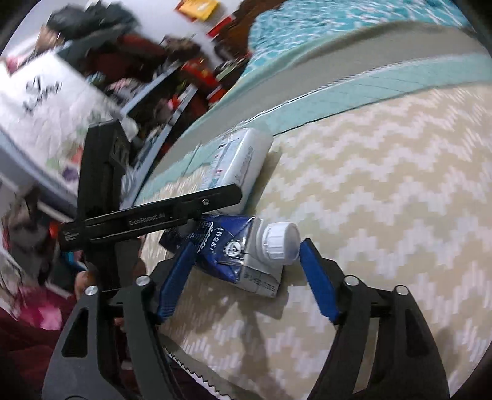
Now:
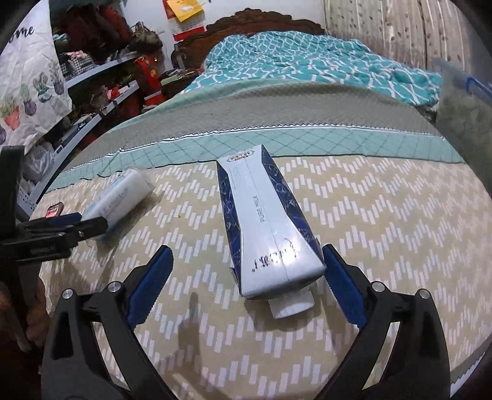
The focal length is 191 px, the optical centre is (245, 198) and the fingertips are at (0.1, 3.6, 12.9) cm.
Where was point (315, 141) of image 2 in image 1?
[387, 84]
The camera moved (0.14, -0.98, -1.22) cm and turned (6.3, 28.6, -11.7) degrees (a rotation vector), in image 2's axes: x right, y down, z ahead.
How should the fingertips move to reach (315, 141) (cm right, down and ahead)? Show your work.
Match in image 1: (387, 84)
Lens distortion: too large to triangulate
Depth ≈ 24.4 cm
Right of the camera ≈ 9.7 cm
Down from the camera ≈ -7.9 cm
Offset = (right, down, depth) − fingertips = (9.7, -7.9, 24.4) − (0.1, 3.6, 12.9) = (9.6, -11.5, 11.5) cm
Is that point where the fingertips would close? no
